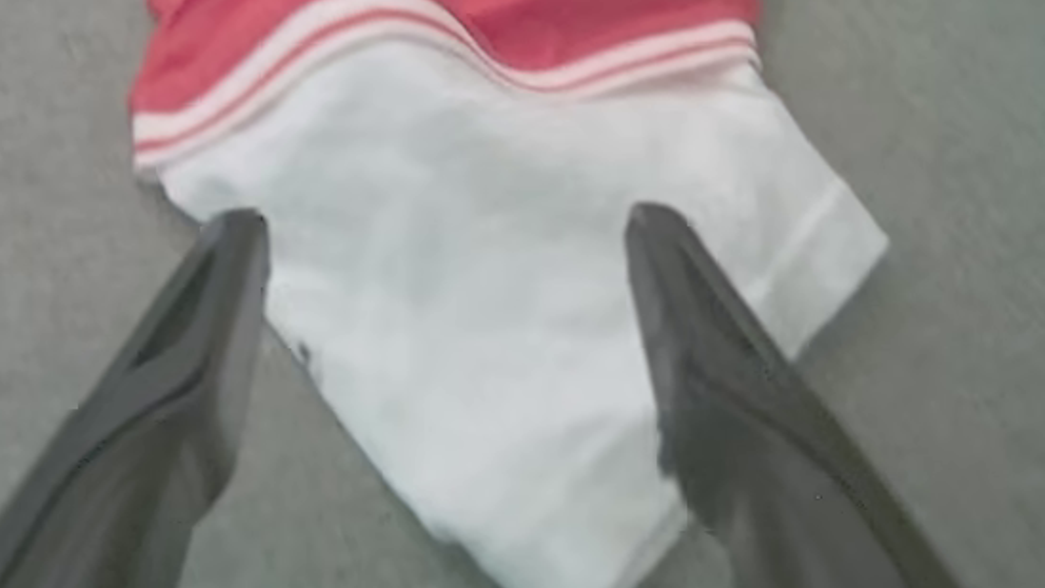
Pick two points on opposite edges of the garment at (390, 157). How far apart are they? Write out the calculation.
Real span ≈ 13.5 cm
Edges: (143, 173), (801, 133)
Apparent span = sqrt((801 - 143)^2 + (173 - 133)^2) = 659 px
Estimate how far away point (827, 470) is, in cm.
7.1
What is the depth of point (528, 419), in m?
0.15
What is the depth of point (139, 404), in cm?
7.7
